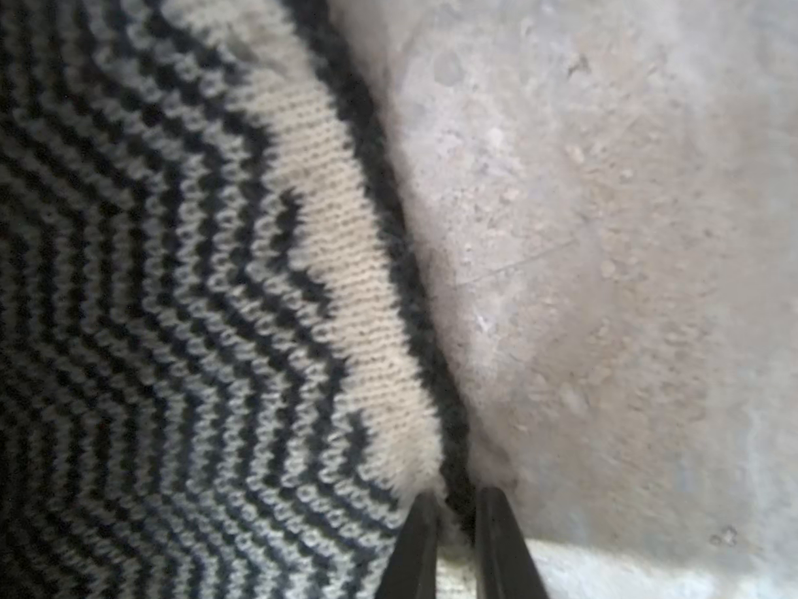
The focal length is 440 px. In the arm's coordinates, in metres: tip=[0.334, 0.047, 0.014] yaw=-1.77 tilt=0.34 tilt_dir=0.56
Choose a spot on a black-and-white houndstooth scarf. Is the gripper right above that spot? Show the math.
Black-and-white houndstooth scarf: pixel (155, 410)
Where the gripper would land: (461, 505)
Offset right in the picture ~ -0.068 m
Offset up in the picture ~ 0.017 m
Picture right, in the arm's axes = (cos(yaw), sin(yaw)) = (cos(-1.77), sin(-1.77)) = (-0.198, -0.980)
Picture up, in the arm's axes = (-sin(yaw), cos(yaw)) = (0.980, -0.198)
Move = offset right * picture right + offset up * picture up = -0.068 * (-0.198, -0.980) + 0.017 * (0.980, -0.198) = (0.030, 0.063) m
Target = tip + move = (0.334, 0.047) + (0.030, 0.063) = (0.364, 0.110) m
Distance to move = sqrt(0.030**2 + 0.063**2) = 0.070 m
Lined up (within 0.02 m)? 0.070 >= 0.02, so no
